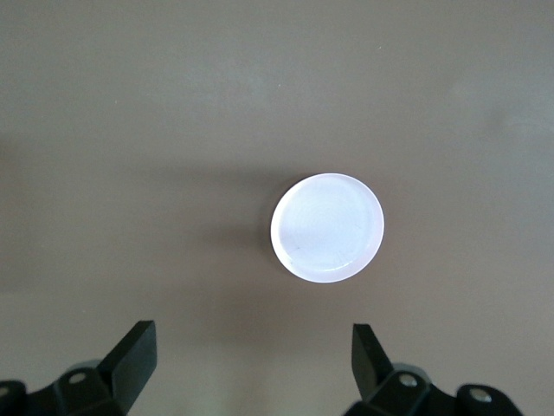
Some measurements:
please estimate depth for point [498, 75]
It's 51.9 centimeters away.

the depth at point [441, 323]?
That's 62.1 centimeters.

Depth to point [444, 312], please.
Around 61.5 centimeters.

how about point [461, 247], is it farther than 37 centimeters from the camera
yes

